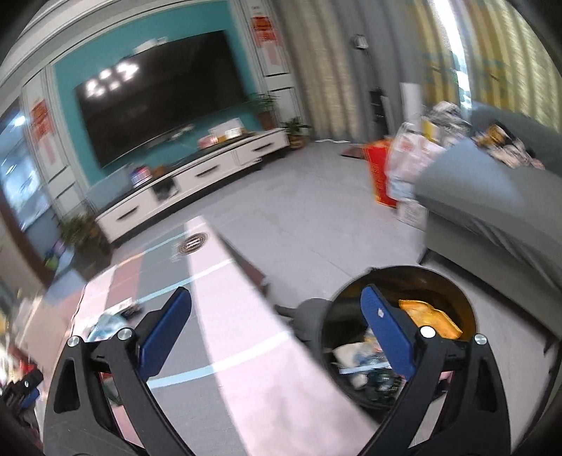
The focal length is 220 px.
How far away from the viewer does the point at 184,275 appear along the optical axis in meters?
0.419

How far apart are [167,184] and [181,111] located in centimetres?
74.8

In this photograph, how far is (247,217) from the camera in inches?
56.05

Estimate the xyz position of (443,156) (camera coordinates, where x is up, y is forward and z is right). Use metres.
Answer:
(0.263, 0.599, 0.608)

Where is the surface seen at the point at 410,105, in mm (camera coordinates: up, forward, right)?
(897, 1182, 964)

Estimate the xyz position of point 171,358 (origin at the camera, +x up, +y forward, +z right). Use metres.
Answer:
(-0.202, 0.259, -0.166)

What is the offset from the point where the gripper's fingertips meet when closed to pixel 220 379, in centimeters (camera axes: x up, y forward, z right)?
(-16.1, 9.5, -7.7)

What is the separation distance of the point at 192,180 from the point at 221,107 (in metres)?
0.841

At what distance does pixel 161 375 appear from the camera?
23.3 centimetres

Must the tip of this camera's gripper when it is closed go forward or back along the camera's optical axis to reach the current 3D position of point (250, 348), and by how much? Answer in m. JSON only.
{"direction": "forward", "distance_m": 0.129}

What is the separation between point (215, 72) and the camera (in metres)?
1.720

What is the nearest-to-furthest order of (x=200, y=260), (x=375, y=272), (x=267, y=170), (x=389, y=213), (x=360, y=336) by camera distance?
(x=375, y=272) < (x=360, y=336) < (x=200, y=260) < (x=389, y=213) < (x=267, y=170)

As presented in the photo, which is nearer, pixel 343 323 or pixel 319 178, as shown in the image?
pixel 343 323

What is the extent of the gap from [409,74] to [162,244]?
1.968m

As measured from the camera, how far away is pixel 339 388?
185mm

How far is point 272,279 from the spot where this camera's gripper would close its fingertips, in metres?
0.809

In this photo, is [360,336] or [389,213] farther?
[389,213]

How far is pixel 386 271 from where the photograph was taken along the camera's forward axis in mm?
295

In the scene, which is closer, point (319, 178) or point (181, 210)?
point (319, 178)

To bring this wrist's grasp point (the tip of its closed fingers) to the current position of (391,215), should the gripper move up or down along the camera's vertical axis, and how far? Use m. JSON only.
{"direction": "up", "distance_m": 0.102}

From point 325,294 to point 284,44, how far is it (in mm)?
2754

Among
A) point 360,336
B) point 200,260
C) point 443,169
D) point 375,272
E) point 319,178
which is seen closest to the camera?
point 375,272

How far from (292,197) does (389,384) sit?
1.336m

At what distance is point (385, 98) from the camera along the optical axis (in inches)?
52.88

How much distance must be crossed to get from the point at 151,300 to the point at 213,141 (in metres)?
1.994

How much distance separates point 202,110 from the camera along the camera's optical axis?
1.845 m

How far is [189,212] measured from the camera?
69.81 inches
